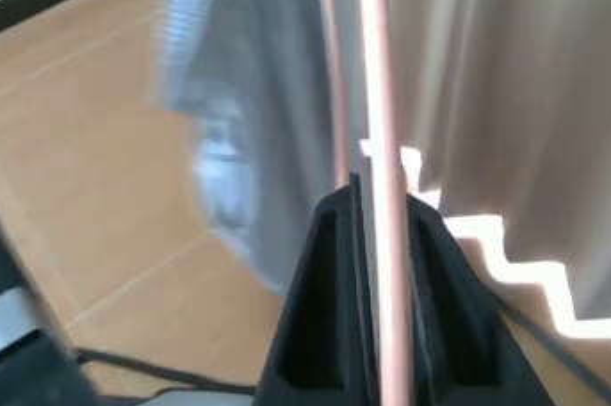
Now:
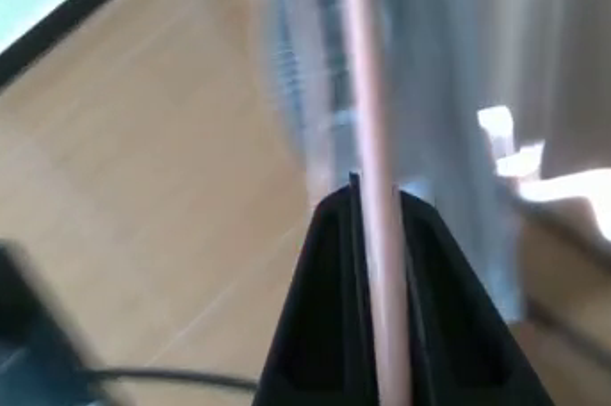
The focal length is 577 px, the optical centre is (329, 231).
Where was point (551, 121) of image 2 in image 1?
[451, 167]
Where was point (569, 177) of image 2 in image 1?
[462, 218]
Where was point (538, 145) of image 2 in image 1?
[439, 187]
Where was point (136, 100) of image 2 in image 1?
[78, 93]
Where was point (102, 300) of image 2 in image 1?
hidden
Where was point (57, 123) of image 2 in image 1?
out of view
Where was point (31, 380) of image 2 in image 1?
out of view
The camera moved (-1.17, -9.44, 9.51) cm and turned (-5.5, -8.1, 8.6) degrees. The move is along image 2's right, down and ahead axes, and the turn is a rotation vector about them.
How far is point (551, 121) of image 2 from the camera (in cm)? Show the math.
Same point in image 1: (451, 167)
Lens distortion: small
Without the rotation = (451, 167) rotated by (5.5, 8.1, -8.6) degrees = (526, 81)
Disparity in y = 81 - 121 = -40 px
Pixels from centre = 81 - 231 = -150 px
Depth = (focal length · move down - pixels from centre · move ahead) / disparity = (577 · (-9.44) - (-150) · 9.51) / (-40) = (-5446.88 - (-1426.5)) / (-40) = -4020.38 / (-40) = 100.5 cm
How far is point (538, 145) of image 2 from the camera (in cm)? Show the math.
Same point in image 1: (439, 187)
Lens distortion: small
Without the rotation = (439, 187) rotated by (5.5, 8.1, -8.6) degrees = (516, 105)
Disparity in y = 105 - 145 = -40 px
Pixels from centre = 105 - 231 = -126 px
Depth = (focal length · move down - pixels from centre · move ahead) / disparity = (577 · (-9.44) - (-126) · 9.51) / (-40) = (-5446.88 - (-1198.26)) / (-40) = -4248.62 / (-40) = 106.2 cm
